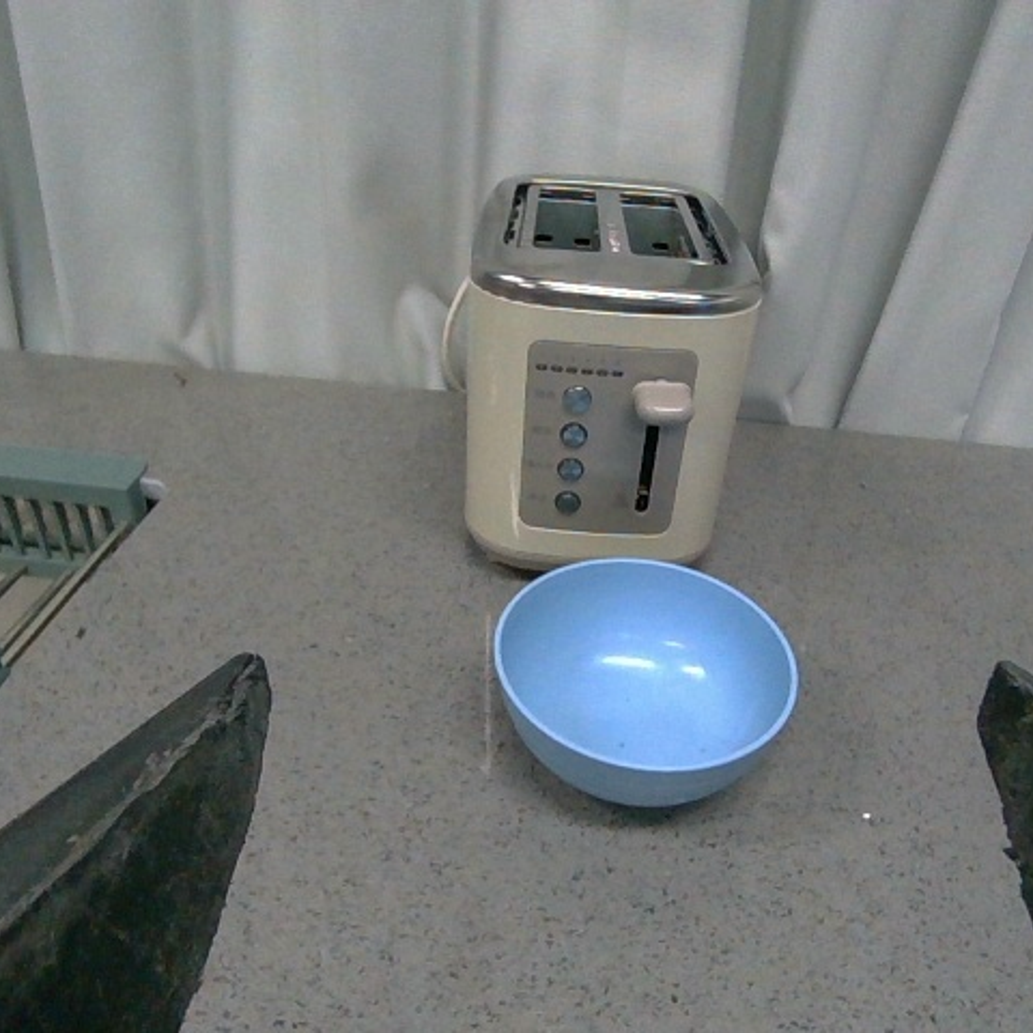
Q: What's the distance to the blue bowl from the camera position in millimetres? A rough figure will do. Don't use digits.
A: four hundred thirty-nine millimetres
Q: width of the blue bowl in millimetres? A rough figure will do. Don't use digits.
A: one hundred twenty-nine millimetres
